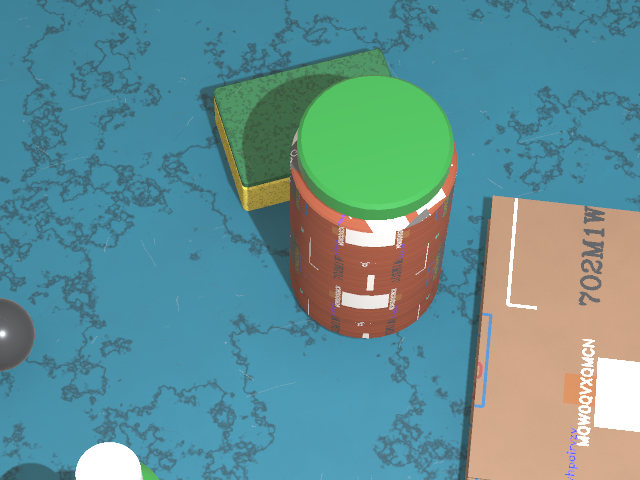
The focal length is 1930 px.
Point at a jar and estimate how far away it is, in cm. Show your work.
Pixel: (370, 204)
Opposite edges: (290, 206), (450, 206)
Span in the image = 450 - 290 = 160 px
Physical span ≈ 8.2 cm
Depth = focal length · physical span / span in the image = 1930 · 8.2 / 160 = 98.9 cm
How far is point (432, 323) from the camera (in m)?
1.07
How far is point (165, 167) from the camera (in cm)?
111.6
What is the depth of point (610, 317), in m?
1.04
